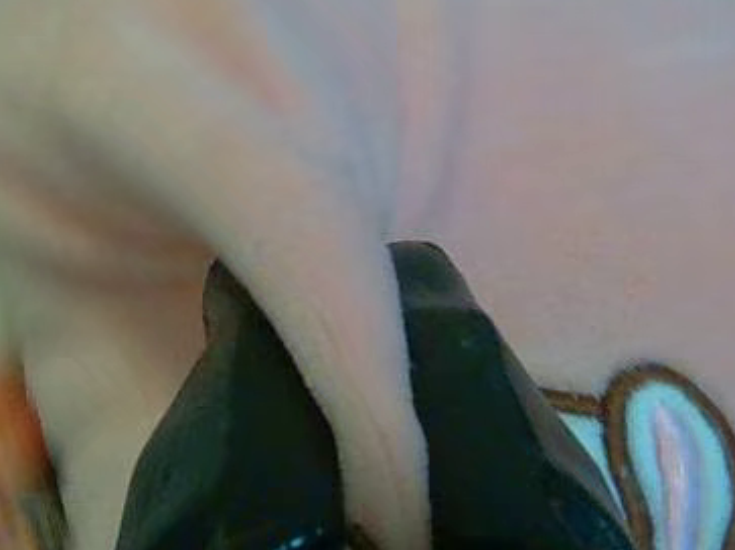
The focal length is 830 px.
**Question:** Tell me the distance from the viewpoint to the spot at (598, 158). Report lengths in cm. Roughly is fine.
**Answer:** 14

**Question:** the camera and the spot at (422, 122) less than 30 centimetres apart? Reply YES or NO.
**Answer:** YES

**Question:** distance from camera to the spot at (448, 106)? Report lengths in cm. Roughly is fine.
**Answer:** 13

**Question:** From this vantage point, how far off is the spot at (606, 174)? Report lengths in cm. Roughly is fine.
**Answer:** 14

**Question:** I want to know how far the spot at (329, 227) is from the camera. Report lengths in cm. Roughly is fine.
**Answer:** 7

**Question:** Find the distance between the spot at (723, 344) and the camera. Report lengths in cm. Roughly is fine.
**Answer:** 13

